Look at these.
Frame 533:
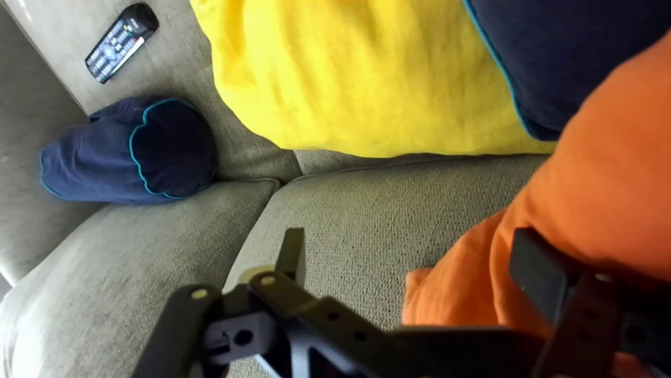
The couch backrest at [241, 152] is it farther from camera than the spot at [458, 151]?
Yes

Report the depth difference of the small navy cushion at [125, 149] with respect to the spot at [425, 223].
256 mm

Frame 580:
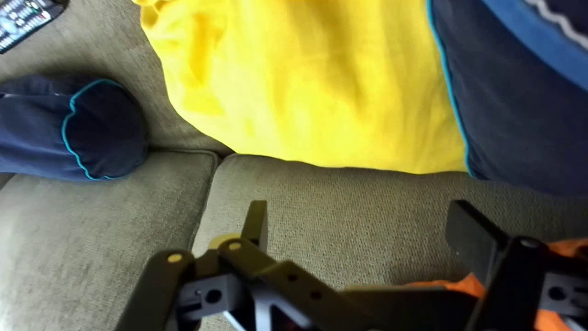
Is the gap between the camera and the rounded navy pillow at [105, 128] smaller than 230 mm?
No

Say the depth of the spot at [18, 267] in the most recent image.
557 mm

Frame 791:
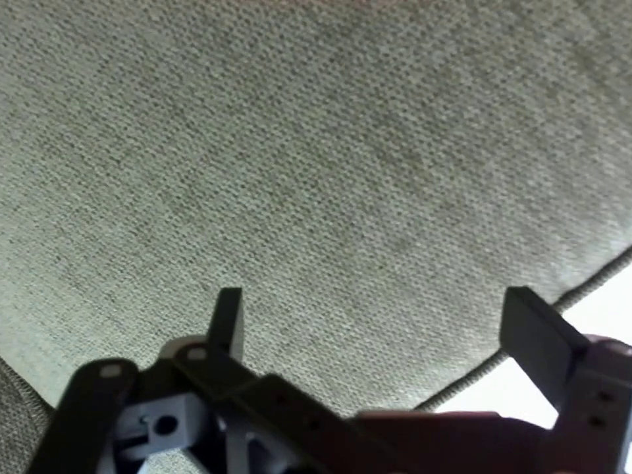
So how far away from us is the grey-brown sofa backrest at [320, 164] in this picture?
226 mm

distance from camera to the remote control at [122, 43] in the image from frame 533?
619 mm

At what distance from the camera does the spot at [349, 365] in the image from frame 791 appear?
259 mm

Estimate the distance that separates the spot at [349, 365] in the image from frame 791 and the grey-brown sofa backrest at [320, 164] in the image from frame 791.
109 mm

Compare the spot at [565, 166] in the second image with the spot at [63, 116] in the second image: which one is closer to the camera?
The spot at [565, 166] in the second image

